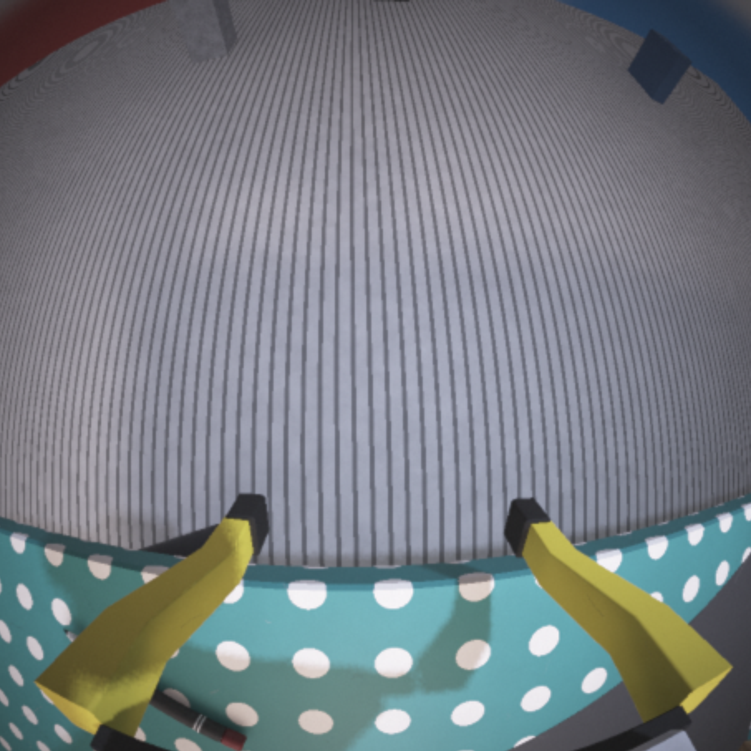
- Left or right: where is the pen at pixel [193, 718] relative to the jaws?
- left
